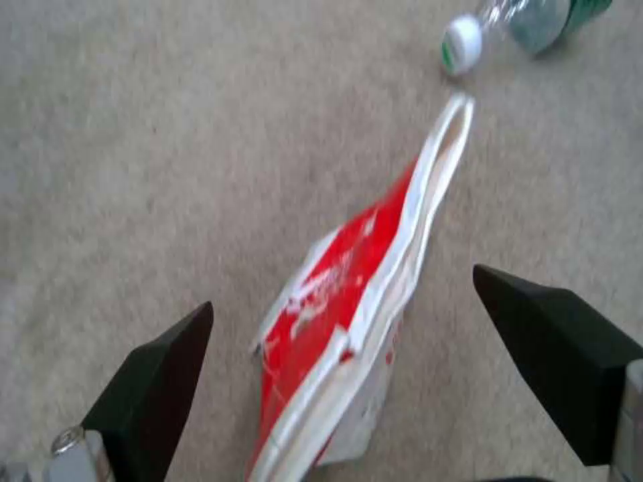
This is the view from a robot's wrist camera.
Is the point at (x=125, y=87) more in the foreground than the point at (x=6, y=167)? Answer: No
Determine the additional camera distance of the point at (x=499, y=258) over the point at (x=489, y=414). A rough figure will do. Answer in a sentence. Answer: The distance from the camera to the point at (x=499, y=258) minus the distance to the point at (x=489, y=414) comes out to 4 centimetres.
What's the length of the vector from the point at (x=562, y=215) to the point at (x=94, y=156)? A rough figure will do. Use a full sentence. Answer: The actual distance between the point at (x=562, y=215) and the point at (x=94, y=156) is close to 32 centimetres.
Find the real distance, not the image one, between the point at (x=6, y=167) and the point at (x=499, y=258). A rough figure will do. Use a full sentence. Answer: The direct distance between the point at (x=6, y=167) and the point at (x=499, y=258) works out to 33 centimetres.
Please tell me the depth of the point at (x=506, y=214) as seen from the camera. A rough figure will do. Use a full sentence. Answer: Looking through the camera, the point at (x=506, y=214) is about 22 centimetres away.
